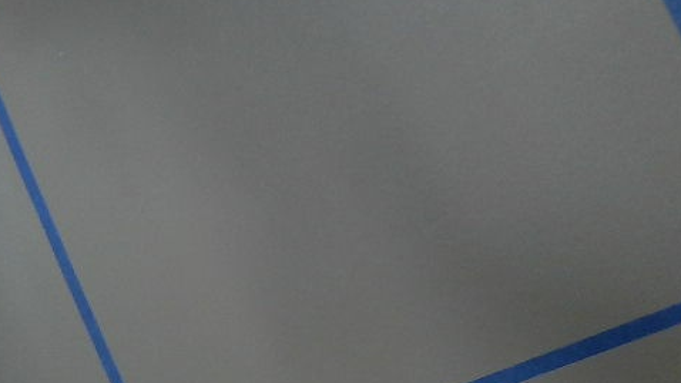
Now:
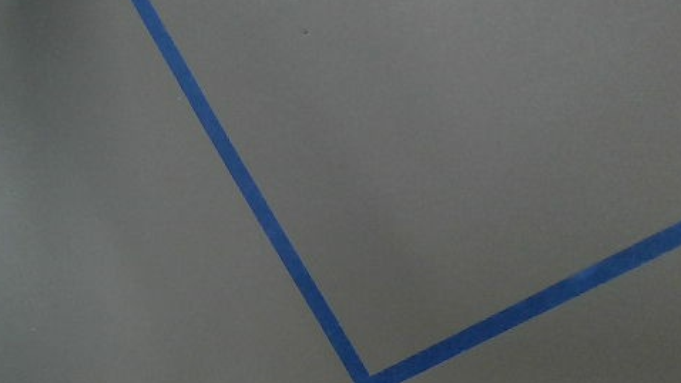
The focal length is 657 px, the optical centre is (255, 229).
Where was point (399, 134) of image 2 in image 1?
[204, 308]
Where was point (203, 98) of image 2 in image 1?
[63, 253]
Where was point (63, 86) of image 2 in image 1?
out of view
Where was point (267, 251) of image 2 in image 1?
out of view
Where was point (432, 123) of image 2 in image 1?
[228, 303]
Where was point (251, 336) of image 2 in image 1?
out of view
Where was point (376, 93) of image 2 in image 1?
[190, 272]
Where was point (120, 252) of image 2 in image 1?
out of view
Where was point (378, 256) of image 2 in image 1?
out of view
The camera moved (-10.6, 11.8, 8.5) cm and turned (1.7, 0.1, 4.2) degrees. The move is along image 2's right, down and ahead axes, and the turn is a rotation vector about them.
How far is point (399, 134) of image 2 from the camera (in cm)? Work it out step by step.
Match in image 1: (204, 308)
Lens distortion: small
Without the rotation = (204, 308) rotated by (-1.7, -0.1, -4.2) degrees = (209, 331)
Shift in y = 331 - 134 = 197 px
Pixels from centre = 331 - 229 = 102 px
Depth = (focal length * move down - pixels from centre * move ahead) / shift = (657 * 11.8 - 102 * 8.5) / 197 = (7752.6 - 867) / 197 = 6885.6 / 197 = 35.0 cm
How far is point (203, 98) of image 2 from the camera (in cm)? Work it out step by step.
Match in image 1: (63, 253)
Lens distortion: small
Without the rotation = (63, 253) rotated by (-1.7, -0.1, -4.2) degrees = (64, 287)
Shift in y = 287 - 98 = 189 px
Pixels from centre = 287 - 229 = 58 px
Depth = (focal length * move down - pixels from centre * move ahead) / shift = (657 * 11.8 - 58 * 8.5) / 189 = (7752.6 - 493) / 189 = 7259.6 / 189 = 38.4 cm
